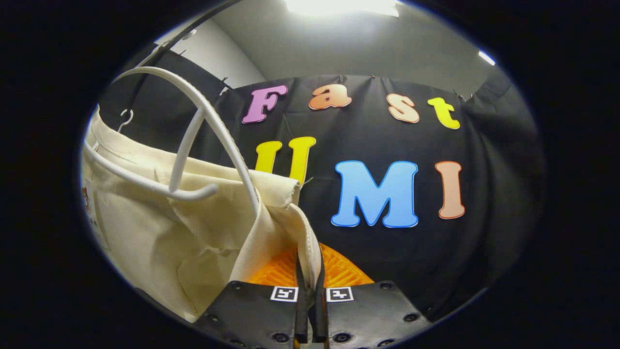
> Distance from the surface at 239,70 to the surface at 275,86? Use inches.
59.9 in
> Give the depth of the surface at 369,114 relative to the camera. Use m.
0.659 m
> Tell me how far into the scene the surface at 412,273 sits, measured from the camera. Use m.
0.438 m
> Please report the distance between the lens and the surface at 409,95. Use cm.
64.3 cm
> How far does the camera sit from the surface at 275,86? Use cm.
85.5 cm
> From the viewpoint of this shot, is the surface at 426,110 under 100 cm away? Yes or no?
yes
